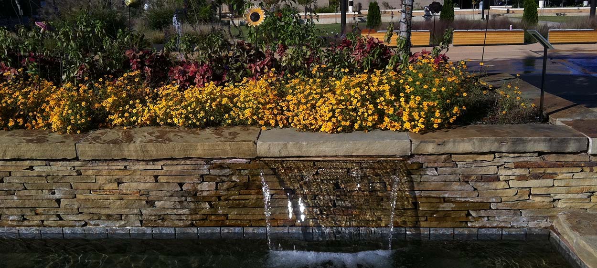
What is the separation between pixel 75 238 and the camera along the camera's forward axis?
4.60 m

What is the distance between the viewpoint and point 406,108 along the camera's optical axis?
4.38m

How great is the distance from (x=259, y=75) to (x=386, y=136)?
1918mm

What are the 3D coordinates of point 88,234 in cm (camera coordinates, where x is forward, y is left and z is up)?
(459, 187, -90)

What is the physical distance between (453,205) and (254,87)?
2.12 metres

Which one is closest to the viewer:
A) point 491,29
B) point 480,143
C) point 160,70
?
point 480,143

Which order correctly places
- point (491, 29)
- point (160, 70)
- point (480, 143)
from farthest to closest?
point (491, 29) → point (160, 70) → point (480, 143)

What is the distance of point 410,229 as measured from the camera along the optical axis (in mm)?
4387

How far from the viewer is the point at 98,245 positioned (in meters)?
4.49

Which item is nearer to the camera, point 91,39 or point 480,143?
point 480,143

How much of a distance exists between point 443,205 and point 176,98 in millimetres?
2637

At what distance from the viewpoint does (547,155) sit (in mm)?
4090

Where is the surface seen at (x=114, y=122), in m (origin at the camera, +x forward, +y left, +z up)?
(4.73, 1.68, 0.11)

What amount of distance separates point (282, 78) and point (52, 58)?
281cm

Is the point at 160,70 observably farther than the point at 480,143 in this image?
Yes

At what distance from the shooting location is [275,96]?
194 inches

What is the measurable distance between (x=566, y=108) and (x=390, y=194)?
6.85ft

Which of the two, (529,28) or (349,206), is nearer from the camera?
(349,206)

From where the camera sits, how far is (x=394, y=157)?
4.14m

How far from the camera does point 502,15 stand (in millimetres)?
27453

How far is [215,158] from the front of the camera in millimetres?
4262

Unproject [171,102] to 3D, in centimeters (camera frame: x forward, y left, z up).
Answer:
(480, 118, 29)

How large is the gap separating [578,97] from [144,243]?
5.51m
